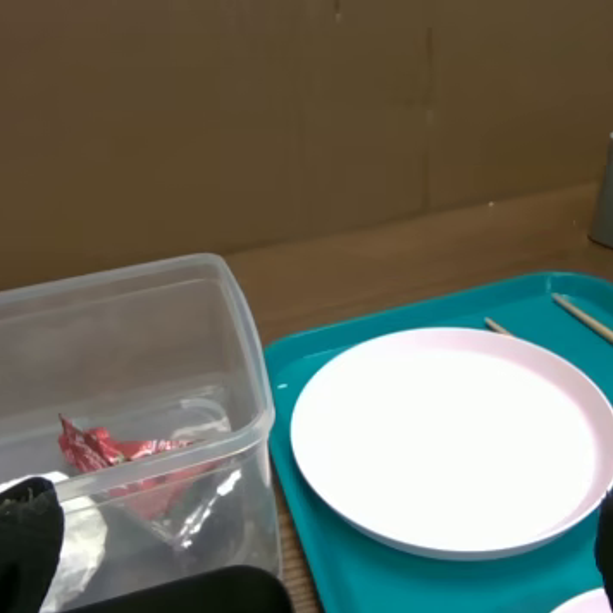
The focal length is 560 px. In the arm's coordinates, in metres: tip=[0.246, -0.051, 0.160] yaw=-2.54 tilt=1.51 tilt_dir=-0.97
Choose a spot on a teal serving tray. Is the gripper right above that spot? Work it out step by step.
Teal serving tray: at (383, 584)
Where the gripper would land: below the image
Offset right in the image ≈ 0.013 m
Offset up in the image ≈ 0.100 m
Image right, in the arm's axes = (cos(yaw), sin(yaw)) = (cos(-2.54), sin(-2.54)) = (-0.824, -0.566)
Image up, in the arm's axes = (-sin(yaw), cos(yaw)) = (0.566, -0.824)
Move = offset right * image right + offset up * image up = 0.013 * (-0.824, -0.566) + 0.100 * (0.566, -0.824) = (0.046, -0.090) m
Target = tip + move = (0.246, -0.051) + (0.046, -0.090) = (0.292, -0.141) m
Distance to move = sqrt(0.046^2 + (-0.090)^2) = 0.101 m
Lined up (within 0.02 m)? 0.101 >= 0.02, so no
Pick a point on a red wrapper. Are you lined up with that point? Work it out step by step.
Red wrapper: at (95, 453)
Where the gripper would land: below the image
Offset right in the image ≈ -0.156 m
Offset up in the image ≈ 0.187 m
Image right, in the arm's axes = (cos(yaw), sin(yaw)) = (cos(-2.54), sin(-2.54)) = (-0.824, -0.566)
Image up, in the arm's axes = (-sin(yaw), cos(yaw)) = (0.566, -0.824)
Move = offset right * image right + offset up * image up = -0.156 * (-0.824, -0.566) + 0.187 * (0.566, -0.824) = (0.234, -0.066) m
Target = tip + move = (0.246, -0.051) + (0.234, -0.066) = (0.480, -0.117) m
Distance to move = sqrt(0.234^2 + (-0.066)^2) = 0.243 m
Lined up (within 0.02 m)? 0.243 >= 0.02, so no
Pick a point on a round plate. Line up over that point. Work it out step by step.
Round plate: at (458, 431)
Where the gripper would land: below the image
Offset right in the image ≈ 0.067 m
Offset up in the image ≈ 0.195 m
Image right, in the arm's axes = (cos(yaw), sin(yaw)) = (cos(-2.54), sin(-2.54)) = (-0.824, -0.566)
Image up, in the arm's axes = (-sin(yaw), cos(yaw)) = (0.566, -0.824)
Move = offset right * image right + offset up * image up = 0.067 * (-0.824, -0.566) + 0.195 * (0.566, -0.824) = (0.055, -0.199) m
Target = tip + move = (0.246, -0.051) + (0.055, -0.199) = (0.301, -0.250) m
Distance to move = sqrt(0.055^2 + (-0.199)^2) = 0.206 m
Lined up before moving (within 0.02 m)? 0.206 >= 0.02, so no
